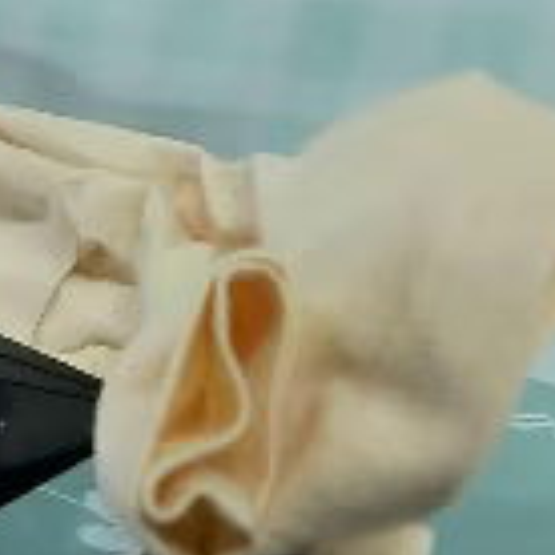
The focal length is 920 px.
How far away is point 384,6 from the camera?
0.469 metres

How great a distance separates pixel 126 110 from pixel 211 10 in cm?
7.1

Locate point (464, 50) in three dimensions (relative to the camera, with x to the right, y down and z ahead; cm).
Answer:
(8.7, -10.5, 45.1)

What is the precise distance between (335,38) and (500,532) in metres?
0.253

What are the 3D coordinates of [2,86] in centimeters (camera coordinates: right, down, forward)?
(-16.5, -11.4, 55.5)

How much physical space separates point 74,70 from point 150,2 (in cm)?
5.9

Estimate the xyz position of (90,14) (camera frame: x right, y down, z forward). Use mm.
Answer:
(-107, -149, 535)

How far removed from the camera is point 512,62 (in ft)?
1.450

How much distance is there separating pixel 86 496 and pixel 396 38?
294 millimetres

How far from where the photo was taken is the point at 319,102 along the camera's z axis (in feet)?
1.566

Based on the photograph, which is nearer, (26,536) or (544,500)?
(544,500)

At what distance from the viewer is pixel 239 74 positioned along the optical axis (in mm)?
497

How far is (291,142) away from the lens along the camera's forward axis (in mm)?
482

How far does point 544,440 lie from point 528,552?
0.170ft

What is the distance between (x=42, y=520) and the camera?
1.702ft

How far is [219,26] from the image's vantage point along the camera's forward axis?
0.504m

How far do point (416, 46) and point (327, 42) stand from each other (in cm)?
4.6

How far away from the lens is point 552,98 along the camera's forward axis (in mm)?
434

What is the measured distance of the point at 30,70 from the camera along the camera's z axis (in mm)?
548
